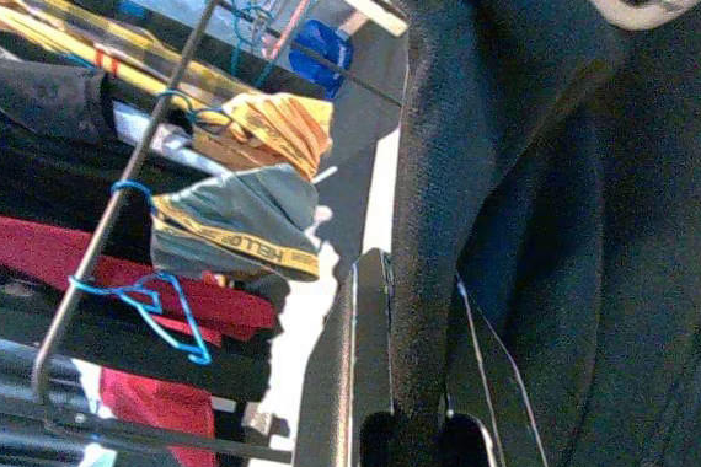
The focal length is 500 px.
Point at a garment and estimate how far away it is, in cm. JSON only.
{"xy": [237, 226], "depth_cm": 78.1}
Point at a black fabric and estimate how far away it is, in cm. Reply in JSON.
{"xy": [565, 138], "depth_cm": 11.1}
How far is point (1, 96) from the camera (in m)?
0.76
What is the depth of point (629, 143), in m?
0.12
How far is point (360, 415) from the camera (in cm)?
6.1
